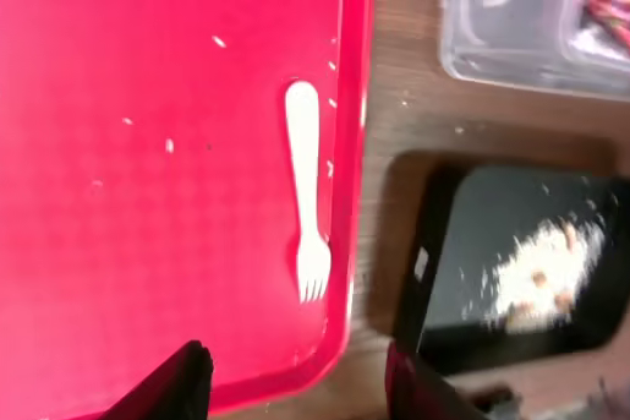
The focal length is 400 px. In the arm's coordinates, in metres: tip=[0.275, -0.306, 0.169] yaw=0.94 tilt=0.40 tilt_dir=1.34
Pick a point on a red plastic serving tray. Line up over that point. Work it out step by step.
Red plastic serving tray: pixel (104, 218)
Going straight down, the gripper lands at: (196, 196)
Error right in the picture ≈ -0.054 m
Error up in the picture ≈ -0.009 m
Picture right, in the arm's axes = (cos(yaw), sin(yaw)) = (cos(0.94), sin(0.94)) = (0.590, 0.808)
Picture up, in the arm's axes = (-sin(yaw), cos(yaw)) = (-0.808, 0.590)
Move = error right · picture right + error up · picture up = -0.054 · (0.590, 0.808) + (-0.009) · (-0.808, 0.590) = (-0.025, -0.049) m
New position = tip + move = (0.275, -0.306) + (-0.025, -0.049) = (0.250, -0.355) m
Distance to move = √((-0.025)² + (-0.049)²) = 0.055 m
Lined up before moving (within 0.02 m)? 0.055 ≥ 0.02, so no
